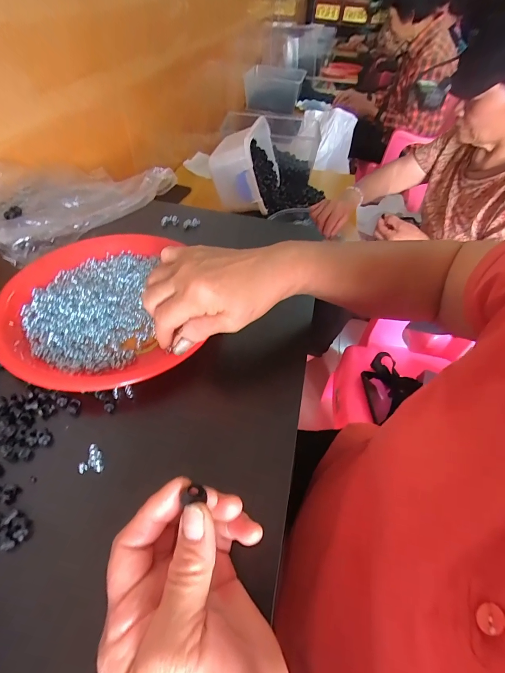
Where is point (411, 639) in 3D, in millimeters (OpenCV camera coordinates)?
(78, 147, 159)

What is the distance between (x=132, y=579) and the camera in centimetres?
17.2

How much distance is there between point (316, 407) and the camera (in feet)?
3.452

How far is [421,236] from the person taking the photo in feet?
2.757

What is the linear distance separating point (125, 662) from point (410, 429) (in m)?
0.208

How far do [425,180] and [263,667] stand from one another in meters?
1.124

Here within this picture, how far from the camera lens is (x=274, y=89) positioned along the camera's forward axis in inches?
66.08

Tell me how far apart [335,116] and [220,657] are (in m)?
1.484

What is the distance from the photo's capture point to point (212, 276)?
0.847 feet

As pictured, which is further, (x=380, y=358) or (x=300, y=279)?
(x=380, y=358)

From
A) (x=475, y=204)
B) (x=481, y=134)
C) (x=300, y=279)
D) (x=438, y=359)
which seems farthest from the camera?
(x=438, y=359)

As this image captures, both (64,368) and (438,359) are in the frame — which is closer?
(64,368)

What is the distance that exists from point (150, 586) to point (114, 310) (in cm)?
26.3

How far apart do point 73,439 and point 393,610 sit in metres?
0.324

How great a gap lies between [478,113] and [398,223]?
254 mm

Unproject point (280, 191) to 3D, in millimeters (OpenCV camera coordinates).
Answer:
(81, -425, 958)

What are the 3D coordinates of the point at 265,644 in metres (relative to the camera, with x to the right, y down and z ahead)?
(0.007, 0.163, 0.173)

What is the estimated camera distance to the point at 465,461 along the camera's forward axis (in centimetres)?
18.5

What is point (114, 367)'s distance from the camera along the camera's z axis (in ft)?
1.031

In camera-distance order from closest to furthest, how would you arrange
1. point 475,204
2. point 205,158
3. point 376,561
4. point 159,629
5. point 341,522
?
point 159,629 → point 376,561 → point 341,522 → point 475,204 → point 205,158

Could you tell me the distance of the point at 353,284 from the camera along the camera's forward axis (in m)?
0.318

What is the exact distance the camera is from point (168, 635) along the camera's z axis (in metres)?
0.145

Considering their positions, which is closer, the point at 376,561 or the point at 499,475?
the point at 499,475
